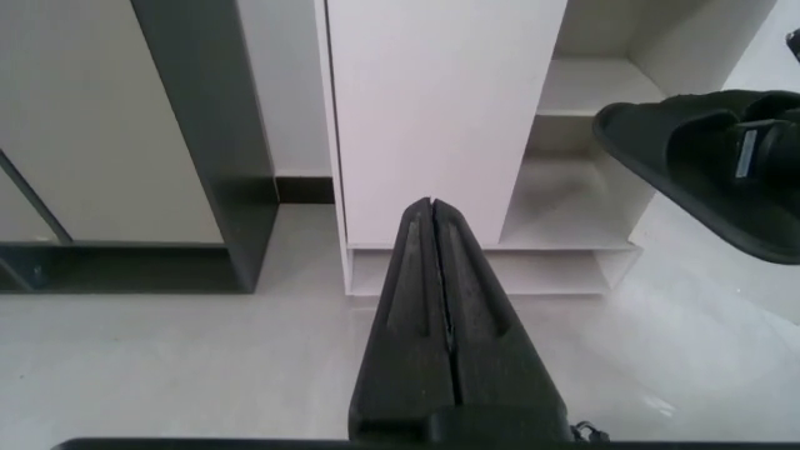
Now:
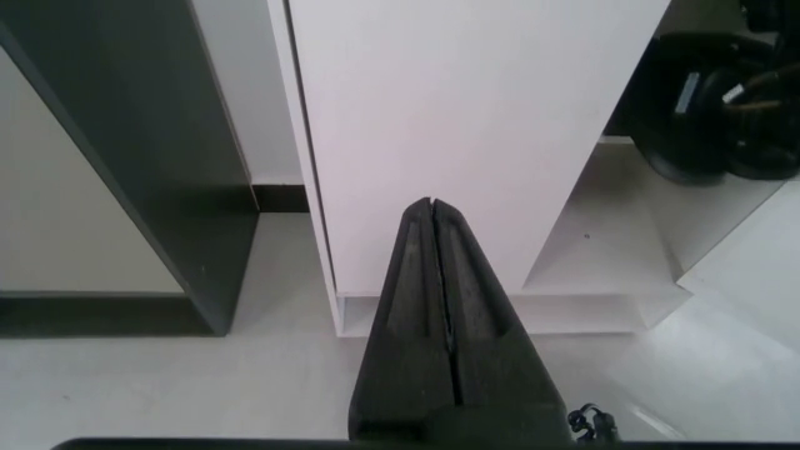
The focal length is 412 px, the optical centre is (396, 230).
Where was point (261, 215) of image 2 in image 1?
[281, 206]
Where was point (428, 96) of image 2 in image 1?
[417, 66]
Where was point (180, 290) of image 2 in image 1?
[220, 242]
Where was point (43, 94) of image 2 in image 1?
[154, 64]
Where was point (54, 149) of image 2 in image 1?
[151, 107]
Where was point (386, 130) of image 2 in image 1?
[388, 93]
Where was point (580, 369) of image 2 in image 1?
[555, 323]
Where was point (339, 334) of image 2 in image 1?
[347, 292]
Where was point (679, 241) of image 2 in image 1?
[627, 206]
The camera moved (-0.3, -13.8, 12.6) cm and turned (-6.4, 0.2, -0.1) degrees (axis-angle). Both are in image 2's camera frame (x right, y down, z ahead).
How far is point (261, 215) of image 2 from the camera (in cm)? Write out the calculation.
In image 1: (281, 206)
Lens distortion: small
Corrected for the turn = (281, 206) rotated by (6.4, -0.2, 0.1) degrees = (278, 159)
Disparity in y = 159 − 215 = -56 px
Pixels from centre = 159 − 230 = -71 px
Depth = (focal length × move down − pixels from centre × move ahead) / disparity = (412 × (-13.8) − (-71) × 12.6) / (-56) = (-5685.6 − (-894.6)) / (-56) = -4791 / (-56) = 85.6 cm
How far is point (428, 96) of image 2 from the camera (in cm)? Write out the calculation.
In image 1: (417, 66)
Lens distortion: small
Corrected for the turn = (417, 66) rotated by (6.4, -0.2, 0.1) degrees = (417, 10)
Disparity in y = 10 − 96 = -86 px
Pixels from centre = 10 − 230 = -220 px
Depth = (focal length × move down − pixels from centre × move ahead) / disparity = (412 × (-13.8) − (-220) × 12.6) / (-86) = (-5685.6 − (-2772)) / (-86) = -2913.6 / (-86) = 33.9 cm
